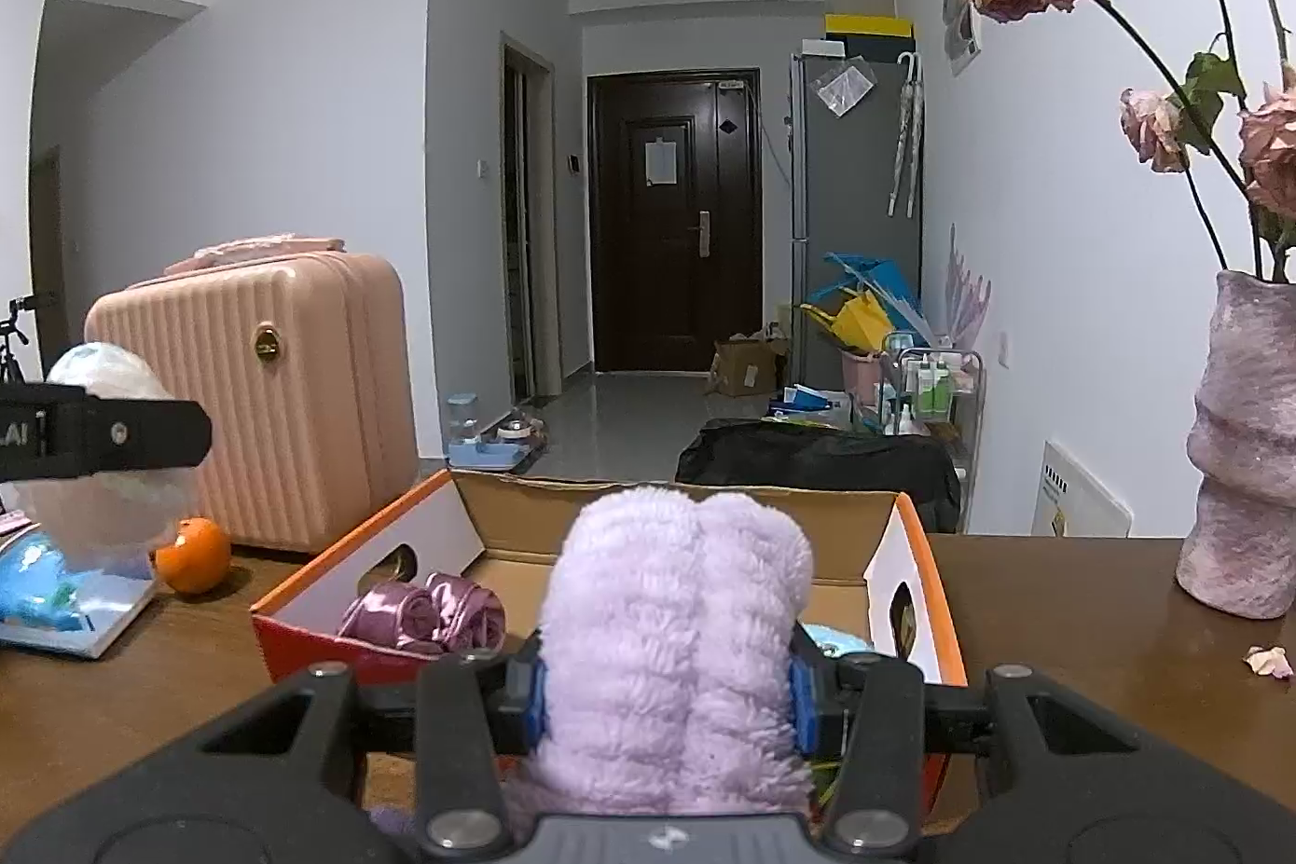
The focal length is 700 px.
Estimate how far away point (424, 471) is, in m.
2.879
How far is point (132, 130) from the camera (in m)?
2.517
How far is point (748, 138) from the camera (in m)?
4.263
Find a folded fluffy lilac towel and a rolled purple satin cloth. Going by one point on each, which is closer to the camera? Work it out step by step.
Folded fluffy lilac towel: at (669, 656), depth ≈ 10.1 cm
Rolled purple satin cloth: at (426, 614), depth ≈ 32.0 cm
Compare the depths: 10.1 < 32.0
Closer: folded fluffy lilac towel
